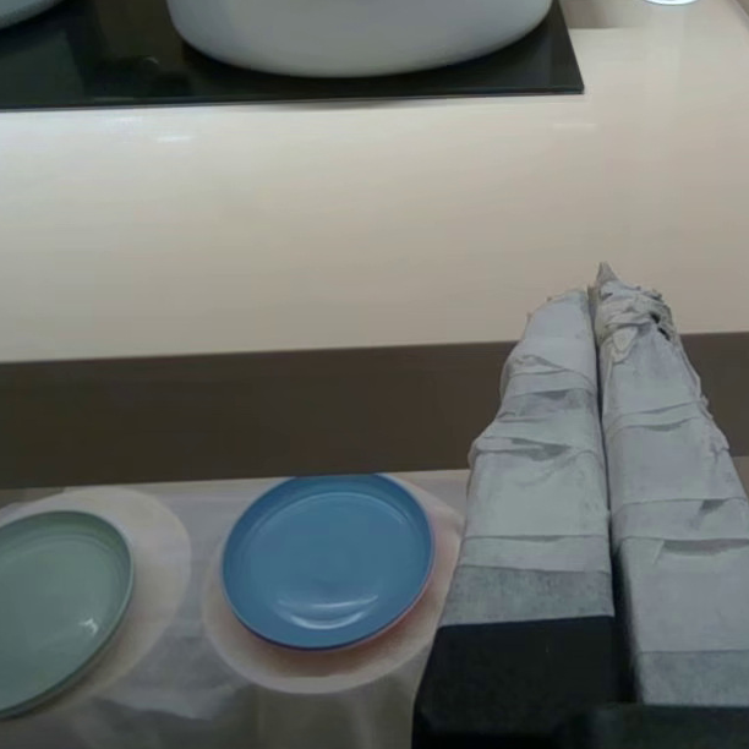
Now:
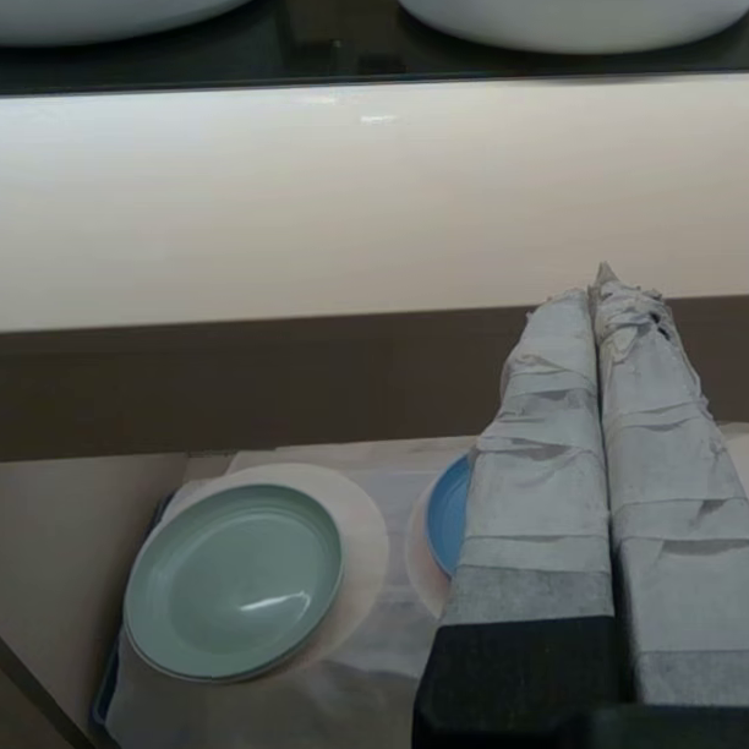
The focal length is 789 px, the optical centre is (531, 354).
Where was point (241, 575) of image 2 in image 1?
[28, 607]
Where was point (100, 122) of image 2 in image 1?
out of view
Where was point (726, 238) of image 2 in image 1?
[371, 280]
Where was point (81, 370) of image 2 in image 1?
out of view
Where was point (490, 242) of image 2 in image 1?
[117, 284]
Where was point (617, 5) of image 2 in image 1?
[360, 25]
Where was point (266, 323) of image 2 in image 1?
out of view
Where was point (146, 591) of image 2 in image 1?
out of view
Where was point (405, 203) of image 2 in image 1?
[57, 238]
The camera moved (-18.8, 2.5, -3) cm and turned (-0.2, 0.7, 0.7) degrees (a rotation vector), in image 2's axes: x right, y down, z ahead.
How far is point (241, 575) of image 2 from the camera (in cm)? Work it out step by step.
Same point in image 1: (28, 607)
Lens distortion: small
With the camera's turn undone = (28, 607) rotated by (0.2, -0.7, -0.7) degrees = (18, 612)
Parallax in x = 18 − 241 = -223 px
Pixels from centre = 18 − 531 = -513 px
Depth = (focal length × move right − pixels from centre × move ahead) / parallax = (789 × (-18.8) − (-513) × (-3)) / (-223) = (-14833.2 − 1539) / (-223) = -16372.2 / (-223) = 73.4 cm
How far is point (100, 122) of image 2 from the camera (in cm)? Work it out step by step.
Same point in image 1: out of view, so can't triangulate
Depth by eye ≈ 52.3 cm
